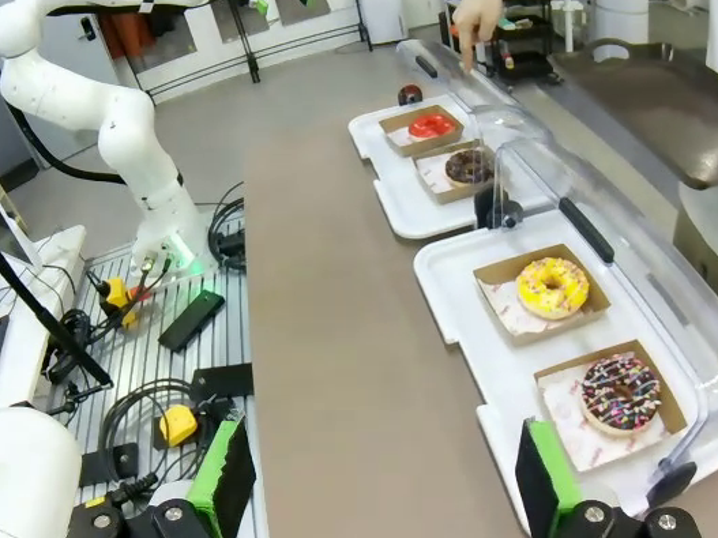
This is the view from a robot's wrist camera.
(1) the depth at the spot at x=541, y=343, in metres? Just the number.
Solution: 0.580
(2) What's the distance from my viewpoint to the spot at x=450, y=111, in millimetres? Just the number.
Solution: 1049
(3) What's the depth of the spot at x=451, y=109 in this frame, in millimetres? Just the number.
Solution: 1055
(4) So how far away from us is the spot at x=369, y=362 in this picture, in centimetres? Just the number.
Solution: 62.5
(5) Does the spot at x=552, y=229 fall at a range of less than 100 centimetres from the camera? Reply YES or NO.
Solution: YES
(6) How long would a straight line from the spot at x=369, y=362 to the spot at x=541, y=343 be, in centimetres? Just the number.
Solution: 21.9
